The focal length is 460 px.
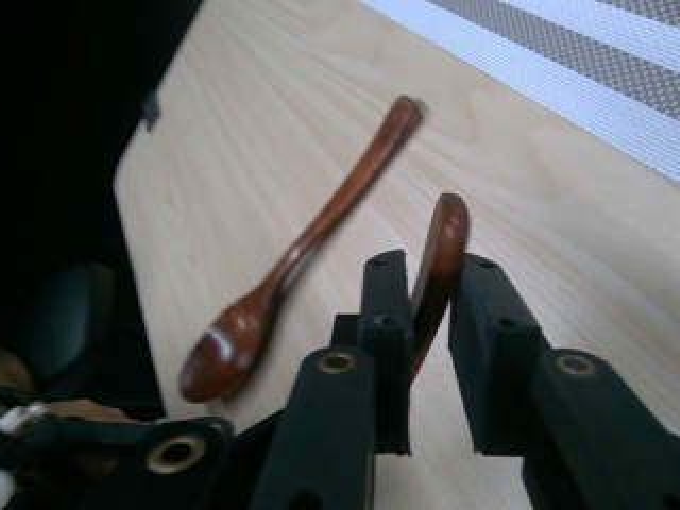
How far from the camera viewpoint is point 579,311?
129mm

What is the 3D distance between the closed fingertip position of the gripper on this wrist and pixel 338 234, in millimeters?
106

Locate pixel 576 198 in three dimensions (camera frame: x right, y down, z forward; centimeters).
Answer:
(7.4, -1.8, 13.7)

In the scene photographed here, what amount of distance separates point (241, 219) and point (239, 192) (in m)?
0.021

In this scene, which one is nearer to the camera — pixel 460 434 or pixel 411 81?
pixel 460 434

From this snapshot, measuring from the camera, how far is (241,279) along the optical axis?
26.5 cm

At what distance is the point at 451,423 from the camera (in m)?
0.151

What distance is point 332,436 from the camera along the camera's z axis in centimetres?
5.6

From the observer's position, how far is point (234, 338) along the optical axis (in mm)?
235

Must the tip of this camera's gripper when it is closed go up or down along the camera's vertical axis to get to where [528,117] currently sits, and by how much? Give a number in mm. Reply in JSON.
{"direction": "up", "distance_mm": 55}

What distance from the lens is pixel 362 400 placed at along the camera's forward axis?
62mm

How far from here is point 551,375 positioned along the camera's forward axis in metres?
0.063

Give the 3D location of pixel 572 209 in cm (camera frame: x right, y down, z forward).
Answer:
(7.2, -1.4, 13.7)

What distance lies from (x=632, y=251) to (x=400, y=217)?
89 millimetres

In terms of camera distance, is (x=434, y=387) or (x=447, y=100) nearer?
(x=434, y=387)

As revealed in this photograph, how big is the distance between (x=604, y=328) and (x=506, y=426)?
2.73 inches

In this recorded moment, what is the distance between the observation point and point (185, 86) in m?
0.399

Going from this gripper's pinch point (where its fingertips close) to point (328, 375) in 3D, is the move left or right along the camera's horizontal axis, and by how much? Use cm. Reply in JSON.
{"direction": "left", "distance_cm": 2.1}

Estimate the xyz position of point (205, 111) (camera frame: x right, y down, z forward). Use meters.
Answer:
(-0.100, -0.108, 0.357)

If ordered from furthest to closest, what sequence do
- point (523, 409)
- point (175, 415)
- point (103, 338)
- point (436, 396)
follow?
point (103, 338)
point (175, 415)
point (436, 396)
point (523, 409)

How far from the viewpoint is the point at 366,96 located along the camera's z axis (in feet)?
0.733

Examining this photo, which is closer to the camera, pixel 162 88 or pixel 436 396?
pixel 436 396

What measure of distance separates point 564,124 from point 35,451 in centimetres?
20.5

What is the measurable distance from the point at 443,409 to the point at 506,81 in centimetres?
12.0

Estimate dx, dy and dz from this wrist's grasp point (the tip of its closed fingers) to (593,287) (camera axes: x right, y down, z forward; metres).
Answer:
(0.055, 0.003, 0.017)

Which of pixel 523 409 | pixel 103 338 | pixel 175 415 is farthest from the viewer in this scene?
pixel 103 338

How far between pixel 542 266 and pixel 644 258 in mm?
29
